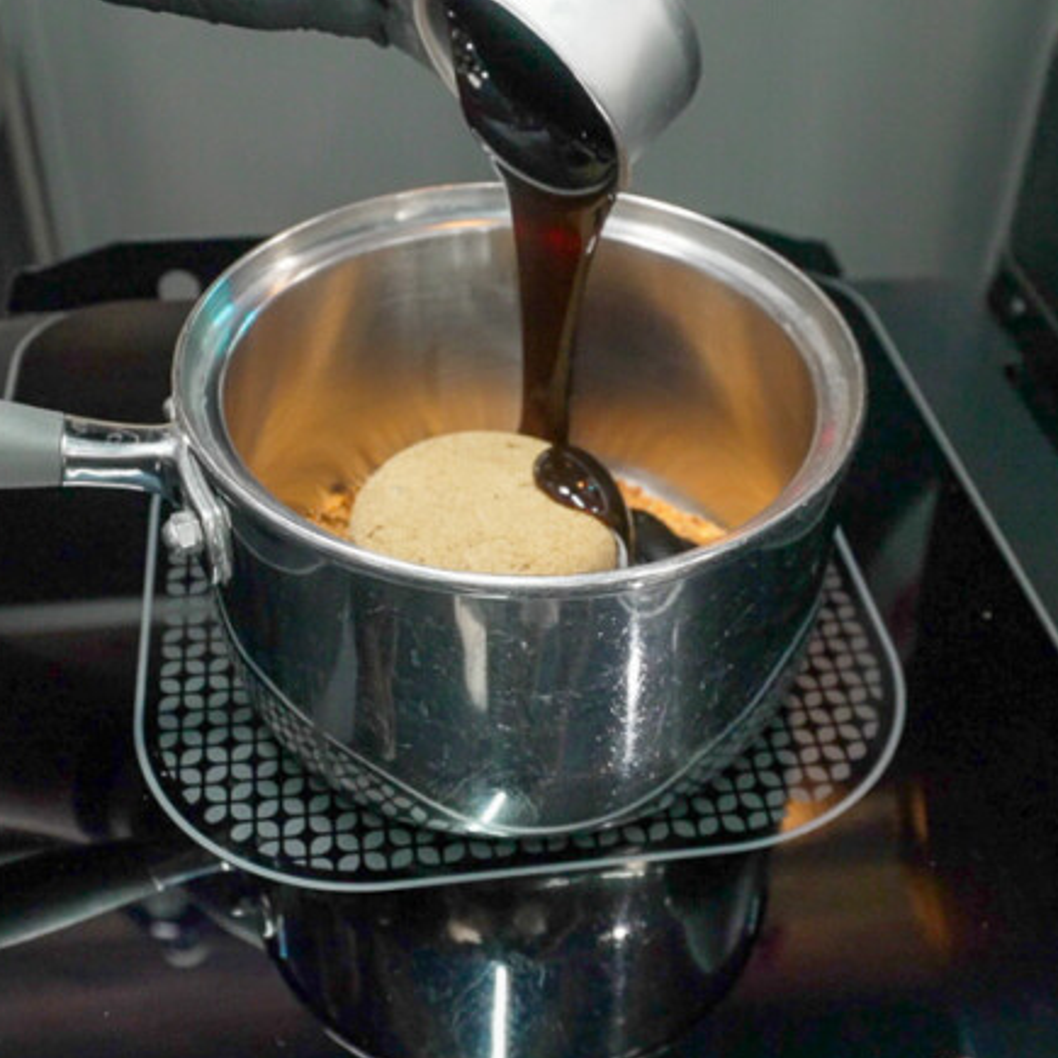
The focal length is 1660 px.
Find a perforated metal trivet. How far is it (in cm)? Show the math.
Pixel: (390, 852)
Edge pixels: (144, 769), (891, 747)
Size in the image = sqrt((891 - 144)**2 + (769 - 747)**2) = 747 px
Actual size ~ 20.1 cm
Depth = focal length * actual size / size in the image = 1660 * 20.1 / 747 = 44.7 cm
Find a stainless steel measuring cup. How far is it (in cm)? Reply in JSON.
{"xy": [567, 10], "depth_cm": 38.6}
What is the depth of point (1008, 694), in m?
0.473
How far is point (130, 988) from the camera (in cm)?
39.6
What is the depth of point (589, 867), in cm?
42.1
